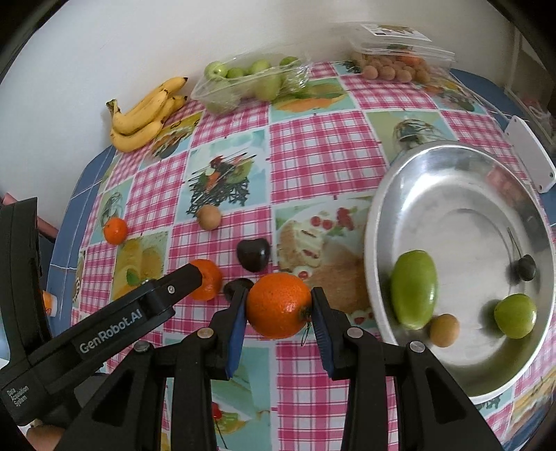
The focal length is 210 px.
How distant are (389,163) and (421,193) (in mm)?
47

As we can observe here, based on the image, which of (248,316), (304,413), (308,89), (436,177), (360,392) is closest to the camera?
(360,392)

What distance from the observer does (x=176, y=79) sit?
0.978ft

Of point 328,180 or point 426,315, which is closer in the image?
point 426,315

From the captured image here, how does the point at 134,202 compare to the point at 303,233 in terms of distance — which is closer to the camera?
the point at 303,233

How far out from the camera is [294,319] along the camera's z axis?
0.10 m

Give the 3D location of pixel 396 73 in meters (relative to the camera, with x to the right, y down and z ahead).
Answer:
(0.190, -0.262, 0.220)

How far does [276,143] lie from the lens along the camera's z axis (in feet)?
0.76

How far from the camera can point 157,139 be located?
1.099 ft

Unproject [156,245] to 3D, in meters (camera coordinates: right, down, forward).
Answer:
(-0.143, 0.009, 0.226)

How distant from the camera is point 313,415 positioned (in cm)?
12.1

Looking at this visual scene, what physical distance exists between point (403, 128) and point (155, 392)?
29.9cm

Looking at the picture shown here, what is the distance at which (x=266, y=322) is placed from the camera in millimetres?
96

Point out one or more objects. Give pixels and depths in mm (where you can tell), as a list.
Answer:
- dark plum (525, 267)
- small brown fruit (444, 330): 105 mm
- small round green fruit (515, 315)
- green oval fruit (414, 294): 115 mm
- shiny round metal tray (382, 208): 141 mm
- checked pink fruit-print worktop (313, 146): 215 mm

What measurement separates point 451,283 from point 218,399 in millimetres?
223

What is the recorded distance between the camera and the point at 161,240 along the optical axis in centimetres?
22.7

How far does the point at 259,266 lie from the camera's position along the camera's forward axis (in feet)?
0.55

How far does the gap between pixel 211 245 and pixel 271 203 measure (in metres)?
0.07
